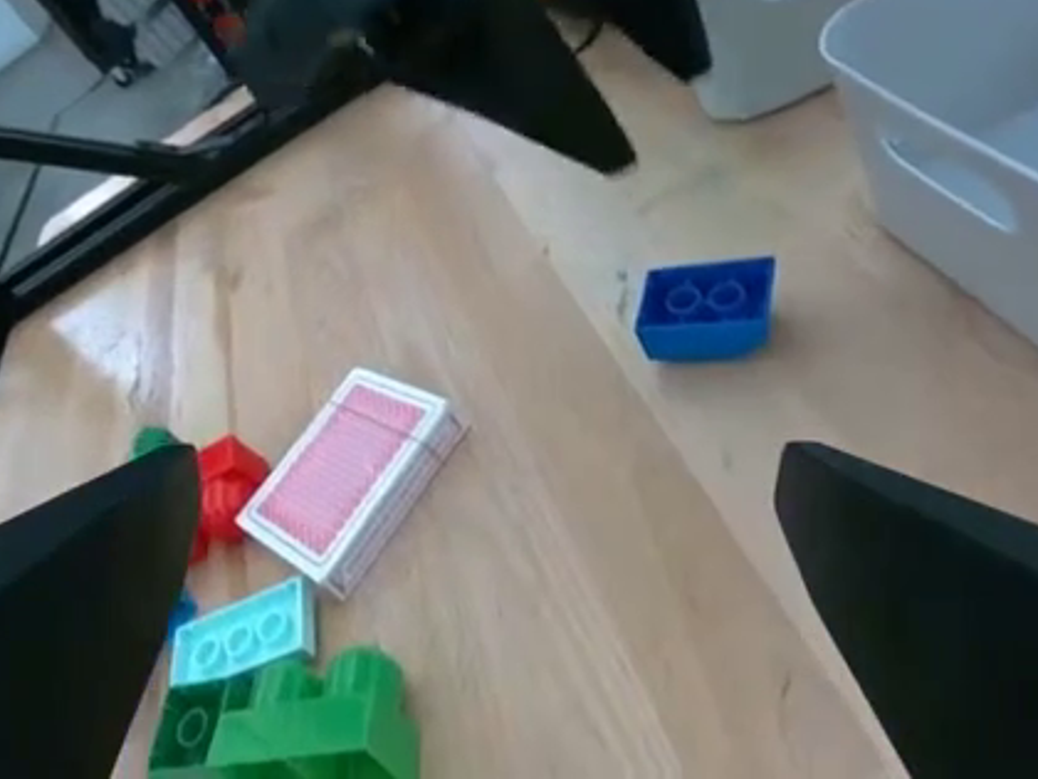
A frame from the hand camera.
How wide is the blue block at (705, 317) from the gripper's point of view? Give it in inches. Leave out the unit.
1.9

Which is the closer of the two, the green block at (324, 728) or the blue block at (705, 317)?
green block

